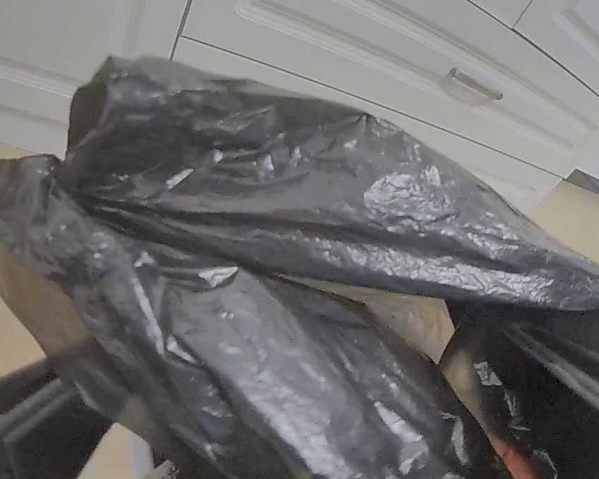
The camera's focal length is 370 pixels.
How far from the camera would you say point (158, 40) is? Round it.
36 cm.
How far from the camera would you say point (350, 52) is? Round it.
40 cm.
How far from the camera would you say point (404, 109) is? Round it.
48 cm.
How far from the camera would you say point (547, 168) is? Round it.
64 cm.
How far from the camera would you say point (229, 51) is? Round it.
38 cm.
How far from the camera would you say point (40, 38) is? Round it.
34 cm.
